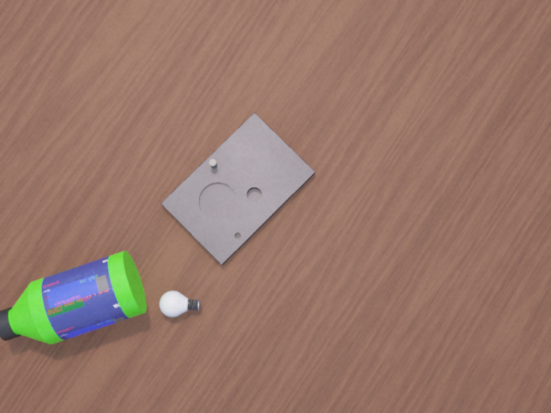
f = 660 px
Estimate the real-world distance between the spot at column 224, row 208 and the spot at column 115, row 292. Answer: 142 millimeters
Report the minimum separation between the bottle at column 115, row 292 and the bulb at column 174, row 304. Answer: 13 millimeters
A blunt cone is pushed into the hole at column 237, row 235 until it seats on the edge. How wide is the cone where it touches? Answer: 7 millimeters
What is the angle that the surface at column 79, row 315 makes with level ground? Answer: 30°
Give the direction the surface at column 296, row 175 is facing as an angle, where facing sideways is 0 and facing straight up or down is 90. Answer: 90°
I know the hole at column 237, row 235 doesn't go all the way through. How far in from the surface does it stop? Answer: 9 millimeters
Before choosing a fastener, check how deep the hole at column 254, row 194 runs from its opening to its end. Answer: 9 millimeters
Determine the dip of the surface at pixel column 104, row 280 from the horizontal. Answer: 15°
